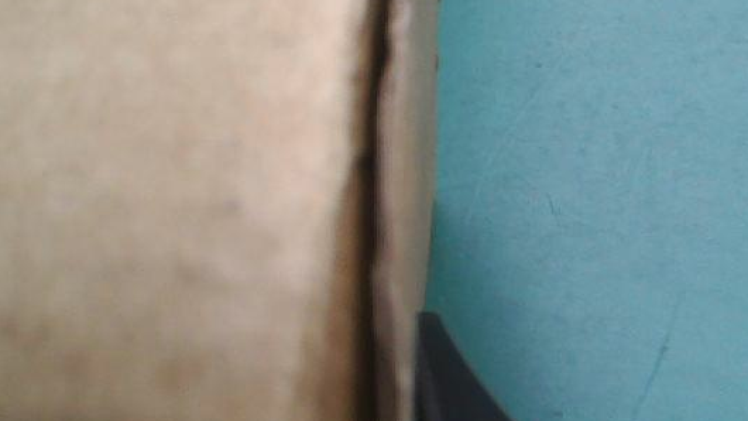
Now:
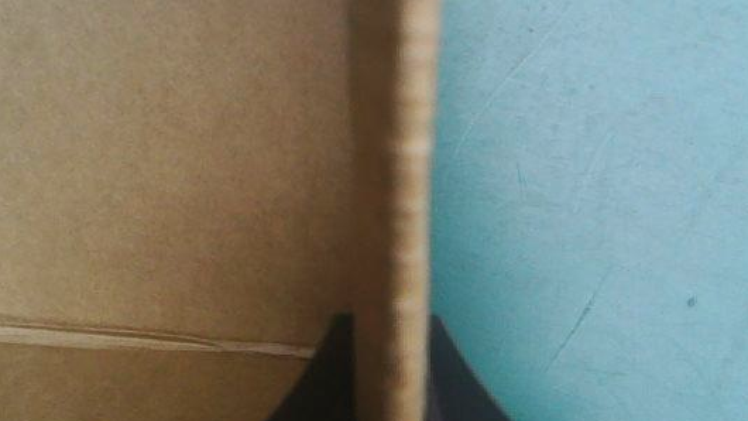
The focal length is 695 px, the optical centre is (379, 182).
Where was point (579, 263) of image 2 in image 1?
[642, 293]
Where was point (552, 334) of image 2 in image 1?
[626, 384]
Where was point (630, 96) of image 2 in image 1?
[659, 109]
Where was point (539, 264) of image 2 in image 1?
[594, 301]
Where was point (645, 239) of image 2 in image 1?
[716, 255]
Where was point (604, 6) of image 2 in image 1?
[612, 32]
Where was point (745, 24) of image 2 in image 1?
out of view
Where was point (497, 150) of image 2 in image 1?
[523, 183]
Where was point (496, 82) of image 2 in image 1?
[511, 118]
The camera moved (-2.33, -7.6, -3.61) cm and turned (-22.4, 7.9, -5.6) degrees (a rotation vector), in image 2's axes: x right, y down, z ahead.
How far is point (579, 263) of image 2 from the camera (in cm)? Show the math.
Same point in image 1: (642, 293)
Lens distortion: small
Corrected for the turn = (642, 293) rotated by (22.4, -7.9, 5.6) degrees = (540, 39)
Shift in y = 39 − 263 = -224 px
Pixels from centre = 39 − 182 = -143 px
Depth = (focal length × move down − pixels from centre × move ahead) ÷ shift = (695 × (-7.6) − (-143) × (-3.61)) ÷ (-224) = (-5282 − 516.23) ÷ (-224) = -5798.23 ÷ (-224) = 25.9 cm
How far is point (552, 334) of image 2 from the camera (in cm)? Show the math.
Same point in image 1: (626, 384)
Lens distortion: small
Corrected for the turn = (626, 384) rotated by (22.4, -7.9, 5.6) degrees = (508, 121)
Shift in y = 121 − 334 = -213 px
Pixels from centre = 121 − 182 = -61 px
Depth = (focal length × move down − pixels from centre × move ahead) ÷ shift = (695 × (-7.6) − (-61) × (-3.61)) ÷ (-213) = (-5282 − 220.21) ÷ (-213) = -5502.21 ÷ (-213) = 25.8 cm
